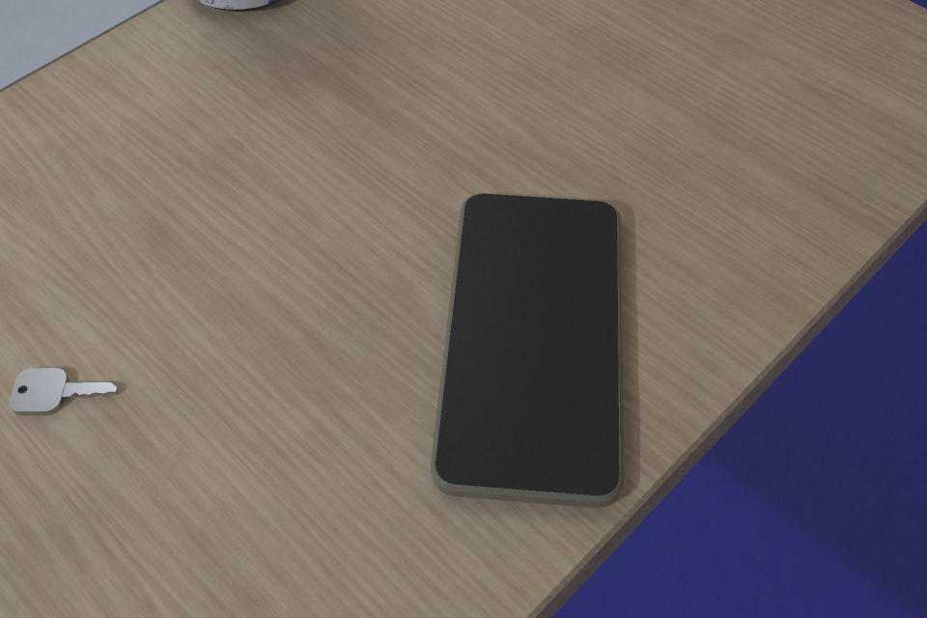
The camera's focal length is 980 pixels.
(1) What depth would a depth sensor at the camera report for the spot at pixel (600, 347)? Measure in mm. A rough figure will do.
Solution: 412 mm from the camera.
(2) What is the true 3D distance from the spot at pixel (571, 285) to the spot at pixel (600, 347)? Measure in mm. A rough figure will do.
Solution: Estimated: 34 mm.
(3) Depth estimate for the phone seen at (533, 354), please. Measure in mm. A rough figure will do.
Solution: About 410 mm.
(4) I want to know how far the key seen at (50, 391) is from the camera. Measure in mm. A rough figure will do.
Solution: 404 mm or so.
